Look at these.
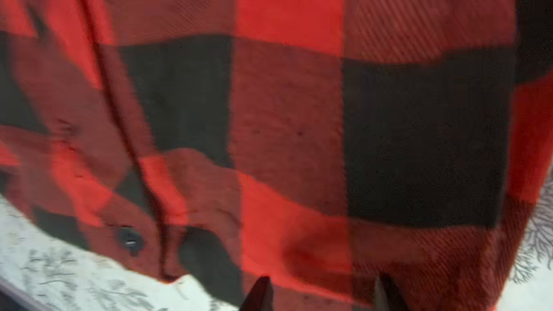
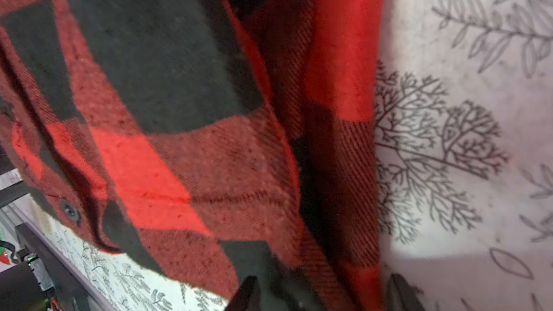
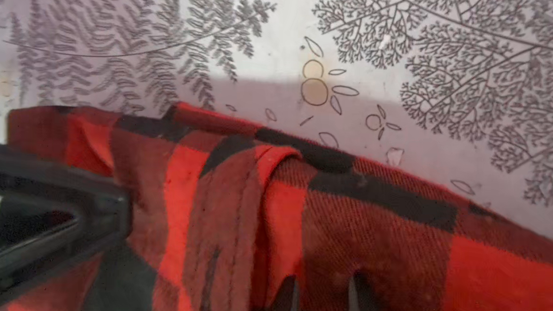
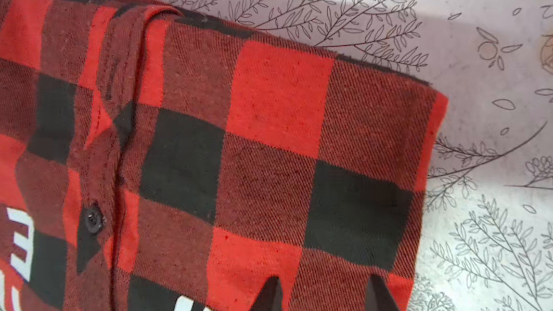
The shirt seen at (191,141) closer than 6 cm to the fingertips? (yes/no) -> No
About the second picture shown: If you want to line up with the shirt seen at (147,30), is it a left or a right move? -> Left
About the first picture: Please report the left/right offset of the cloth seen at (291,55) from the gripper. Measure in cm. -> Left 0.7 cm
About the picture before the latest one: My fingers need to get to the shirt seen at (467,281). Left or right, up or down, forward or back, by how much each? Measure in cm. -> Right 3.7 cm, then up 1.5 cm, then back 0.7 cm
